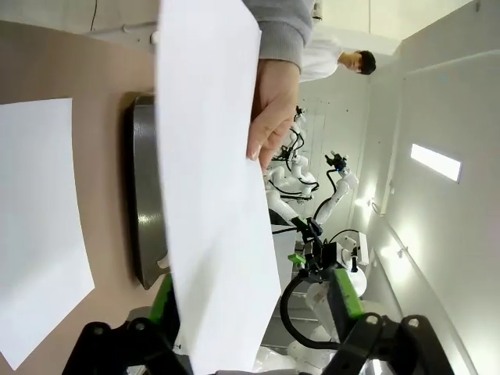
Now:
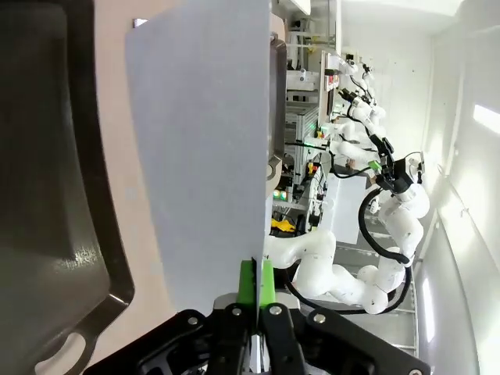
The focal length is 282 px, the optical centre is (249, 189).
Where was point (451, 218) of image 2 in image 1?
[389, 258]
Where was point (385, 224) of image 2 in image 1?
[313, 310]
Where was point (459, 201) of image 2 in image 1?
[397, 240]
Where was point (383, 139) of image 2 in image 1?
[309, 220]
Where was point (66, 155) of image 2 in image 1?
out of view
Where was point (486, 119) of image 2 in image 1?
[424, 158]
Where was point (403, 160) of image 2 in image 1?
[334, 244]
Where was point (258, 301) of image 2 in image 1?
on the gripper
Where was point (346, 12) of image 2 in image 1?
hidden
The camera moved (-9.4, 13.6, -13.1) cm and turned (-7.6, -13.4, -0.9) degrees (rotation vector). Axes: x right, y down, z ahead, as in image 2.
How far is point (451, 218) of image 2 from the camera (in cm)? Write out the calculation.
Match in image 1: (389, 258)
Lens distortion: too large to triangulate
Depth ≈ 318.4 cm
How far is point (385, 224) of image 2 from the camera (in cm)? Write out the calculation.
Match in image 1: (313, 310)
Lens distortion: too large to triangulate
Depth ≈ 82.9 cm
